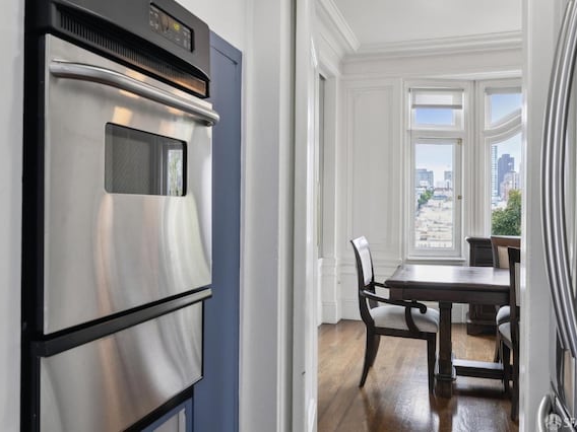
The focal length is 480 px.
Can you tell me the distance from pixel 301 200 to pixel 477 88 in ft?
13.5

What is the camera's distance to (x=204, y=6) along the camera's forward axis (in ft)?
4.83

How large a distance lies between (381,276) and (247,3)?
13.1 ft

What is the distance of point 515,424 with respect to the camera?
2.75 m

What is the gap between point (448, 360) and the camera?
10.7 feet

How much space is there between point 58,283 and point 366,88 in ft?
15.6

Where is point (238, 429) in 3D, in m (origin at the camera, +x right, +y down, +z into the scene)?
(-0.18, 0.76, 1.72)

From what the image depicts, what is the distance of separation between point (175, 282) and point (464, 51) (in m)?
4.57

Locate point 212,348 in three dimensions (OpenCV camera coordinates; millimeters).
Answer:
(-241, 422, 1541)

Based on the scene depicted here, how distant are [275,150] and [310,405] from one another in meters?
1.26

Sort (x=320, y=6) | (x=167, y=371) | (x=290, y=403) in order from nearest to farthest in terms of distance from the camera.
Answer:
(x=167, y=371) < (x=290, y=403) < (x=320, y=6)

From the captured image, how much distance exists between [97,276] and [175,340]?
15.0 inches

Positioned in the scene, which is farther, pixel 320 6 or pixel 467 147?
pixel 467 147

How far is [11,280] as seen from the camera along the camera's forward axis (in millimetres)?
838

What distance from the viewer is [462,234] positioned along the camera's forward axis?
529 cm

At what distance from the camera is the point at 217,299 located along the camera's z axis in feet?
5.18

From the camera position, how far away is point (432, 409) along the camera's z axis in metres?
2.94

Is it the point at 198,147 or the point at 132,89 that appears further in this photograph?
the point at 198,147

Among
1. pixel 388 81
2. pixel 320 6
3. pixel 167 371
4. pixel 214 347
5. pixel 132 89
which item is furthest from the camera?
pixel 388 81

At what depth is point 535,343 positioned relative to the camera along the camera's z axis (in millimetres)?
1401

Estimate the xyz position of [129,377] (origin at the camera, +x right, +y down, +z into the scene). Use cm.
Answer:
(-36, 36, 109)

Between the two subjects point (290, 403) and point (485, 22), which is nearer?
point (290, 403)

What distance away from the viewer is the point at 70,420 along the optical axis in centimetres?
91
